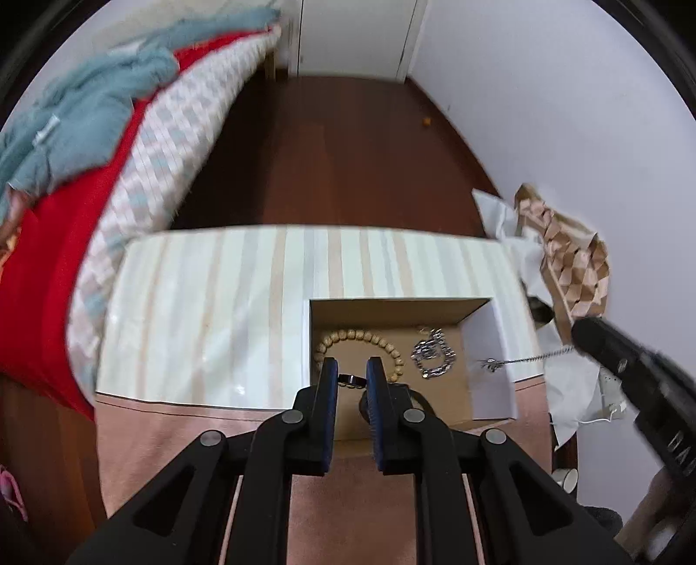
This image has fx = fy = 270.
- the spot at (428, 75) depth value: 51.7 in
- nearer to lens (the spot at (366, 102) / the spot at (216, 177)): the spot at (216, 177)
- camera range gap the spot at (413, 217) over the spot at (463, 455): 34.7 in
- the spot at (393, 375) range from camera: 9.9 in
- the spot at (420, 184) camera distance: 40.9 in
